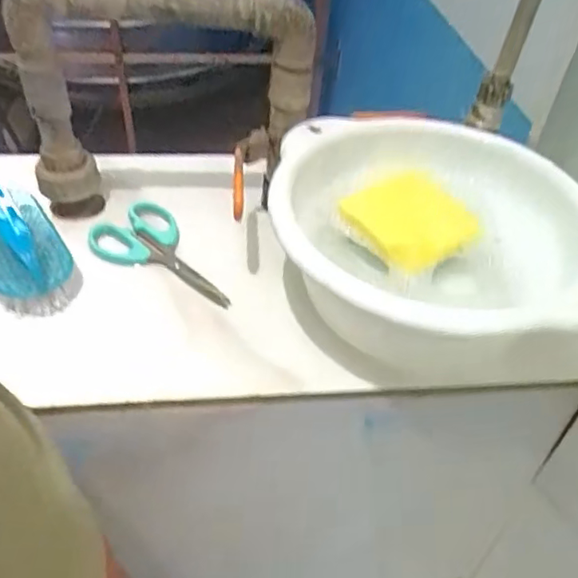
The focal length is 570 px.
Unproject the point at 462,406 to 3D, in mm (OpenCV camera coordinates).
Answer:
(113, 77, 369)

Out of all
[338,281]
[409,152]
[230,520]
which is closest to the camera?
[338,281]

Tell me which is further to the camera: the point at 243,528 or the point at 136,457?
the point at 243,528

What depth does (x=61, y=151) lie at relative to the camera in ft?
1.370

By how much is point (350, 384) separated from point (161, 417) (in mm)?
117

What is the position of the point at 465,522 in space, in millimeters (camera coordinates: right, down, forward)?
(180, 237, 575)

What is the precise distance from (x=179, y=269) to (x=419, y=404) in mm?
191

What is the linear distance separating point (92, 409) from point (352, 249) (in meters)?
0.193

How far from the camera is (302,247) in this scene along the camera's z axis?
31.1cm

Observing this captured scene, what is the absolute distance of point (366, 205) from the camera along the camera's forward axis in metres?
0.399

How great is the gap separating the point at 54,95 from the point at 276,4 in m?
0.167

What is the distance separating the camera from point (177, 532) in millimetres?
461

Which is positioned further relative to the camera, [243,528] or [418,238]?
[243,528]

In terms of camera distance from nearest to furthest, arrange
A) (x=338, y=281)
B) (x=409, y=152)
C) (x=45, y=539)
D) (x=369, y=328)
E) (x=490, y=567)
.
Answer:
1. (x=45, y=539)
2. (x=338, y=281)
3. (x=369, y=328)
4. (x=409, y=152)
5. (x=490, y=567)

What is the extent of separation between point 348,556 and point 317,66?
1.574 metres

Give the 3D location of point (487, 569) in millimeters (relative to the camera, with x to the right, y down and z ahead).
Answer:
(202, 286, 576)

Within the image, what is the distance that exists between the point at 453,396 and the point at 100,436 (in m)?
0.221

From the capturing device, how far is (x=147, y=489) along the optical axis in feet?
1.316

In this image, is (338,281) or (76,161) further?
(76,161)

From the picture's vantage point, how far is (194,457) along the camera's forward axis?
0.404 metres

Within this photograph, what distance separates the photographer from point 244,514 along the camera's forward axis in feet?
1.595

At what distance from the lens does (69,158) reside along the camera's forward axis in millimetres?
425

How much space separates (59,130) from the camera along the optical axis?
408mm
